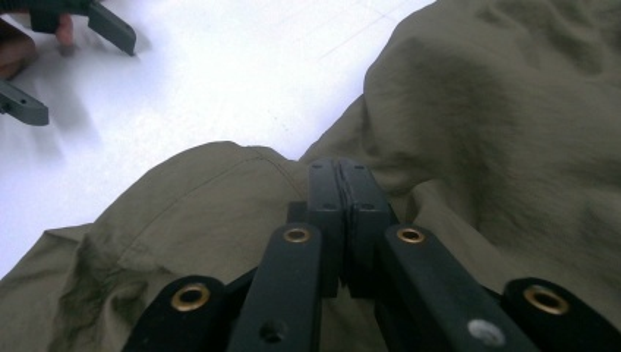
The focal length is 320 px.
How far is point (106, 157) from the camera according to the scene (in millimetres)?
218

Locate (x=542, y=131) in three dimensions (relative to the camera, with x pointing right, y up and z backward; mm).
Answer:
(103, 20, -139)

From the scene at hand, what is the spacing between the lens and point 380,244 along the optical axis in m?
0.074

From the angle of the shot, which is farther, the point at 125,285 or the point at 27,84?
the point at 27,84

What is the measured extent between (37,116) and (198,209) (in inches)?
5.73

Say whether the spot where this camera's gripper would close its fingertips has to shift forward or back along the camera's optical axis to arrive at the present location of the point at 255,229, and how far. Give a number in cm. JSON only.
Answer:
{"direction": "forward", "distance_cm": 2.9}

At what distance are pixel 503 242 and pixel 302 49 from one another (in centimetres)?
19.4

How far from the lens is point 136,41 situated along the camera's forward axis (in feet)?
0.926

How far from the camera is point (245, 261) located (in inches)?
5.24

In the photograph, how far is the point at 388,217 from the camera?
80mm

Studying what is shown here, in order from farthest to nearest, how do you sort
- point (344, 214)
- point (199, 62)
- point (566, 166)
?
1. point (199, 62)
2. point (566, 166)
3. point (344, 214)

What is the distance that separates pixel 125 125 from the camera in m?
0.232

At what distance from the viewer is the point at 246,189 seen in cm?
15.5

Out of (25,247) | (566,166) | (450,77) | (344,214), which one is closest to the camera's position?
(344,214)

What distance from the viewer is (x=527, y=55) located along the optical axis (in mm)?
174

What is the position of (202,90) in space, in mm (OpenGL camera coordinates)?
(-81, 65, -241)

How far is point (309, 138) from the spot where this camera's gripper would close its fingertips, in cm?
10.0

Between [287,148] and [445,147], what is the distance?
9.4cm

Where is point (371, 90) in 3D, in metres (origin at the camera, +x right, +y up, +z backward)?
(0.033, 0.046, -0.173)

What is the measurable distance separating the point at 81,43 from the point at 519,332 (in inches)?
14.60

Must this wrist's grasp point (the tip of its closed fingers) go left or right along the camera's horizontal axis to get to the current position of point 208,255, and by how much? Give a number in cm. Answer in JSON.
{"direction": "left", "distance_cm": 5.2}

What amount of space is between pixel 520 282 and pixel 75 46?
1.211ft

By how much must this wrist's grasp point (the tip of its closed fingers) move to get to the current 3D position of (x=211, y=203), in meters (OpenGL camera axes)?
(-0.055, -0.006, -0.037)

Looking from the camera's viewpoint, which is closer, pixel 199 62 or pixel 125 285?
pixel 125 285

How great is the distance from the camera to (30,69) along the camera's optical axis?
0.912ft

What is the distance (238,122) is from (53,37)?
0.228 m
